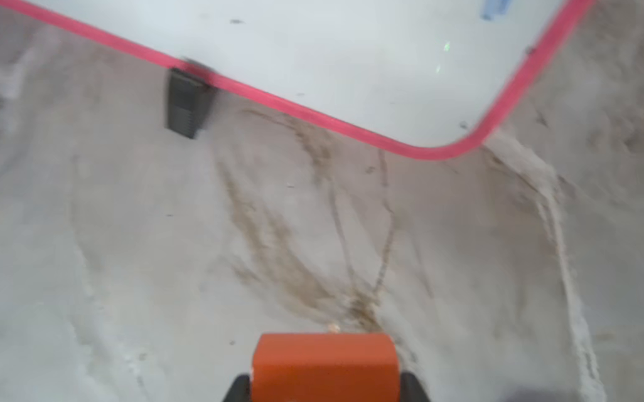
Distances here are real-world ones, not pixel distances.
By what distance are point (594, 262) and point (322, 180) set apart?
0.125m

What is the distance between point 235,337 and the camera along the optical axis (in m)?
0.179

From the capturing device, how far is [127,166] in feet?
0.598

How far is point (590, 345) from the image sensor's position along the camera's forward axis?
0.186 m

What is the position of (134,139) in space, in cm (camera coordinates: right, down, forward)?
(-8.1, -2.6, 18.3)

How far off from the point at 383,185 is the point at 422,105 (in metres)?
0.047

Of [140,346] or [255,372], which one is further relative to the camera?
[140,346]

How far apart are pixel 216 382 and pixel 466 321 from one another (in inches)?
4.17

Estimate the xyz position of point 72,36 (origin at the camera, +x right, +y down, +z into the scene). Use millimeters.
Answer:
(-112, -70, 185)

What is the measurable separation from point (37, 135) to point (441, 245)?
180mm

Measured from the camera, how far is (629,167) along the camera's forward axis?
19.3cm

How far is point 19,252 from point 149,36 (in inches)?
3.93

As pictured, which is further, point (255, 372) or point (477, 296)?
point (477, 296)

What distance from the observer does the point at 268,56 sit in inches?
5.88

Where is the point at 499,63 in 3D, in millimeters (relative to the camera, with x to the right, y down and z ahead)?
(56, -40, 128)

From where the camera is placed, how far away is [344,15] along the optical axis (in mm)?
129

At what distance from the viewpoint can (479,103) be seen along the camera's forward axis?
0.141 meters

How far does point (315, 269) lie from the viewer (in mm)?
183

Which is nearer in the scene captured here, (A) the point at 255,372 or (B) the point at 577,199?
(A) the point at 255,372

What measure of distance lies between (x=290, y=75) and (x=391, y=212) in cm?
7.2

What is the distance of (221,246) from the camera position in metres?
0.182
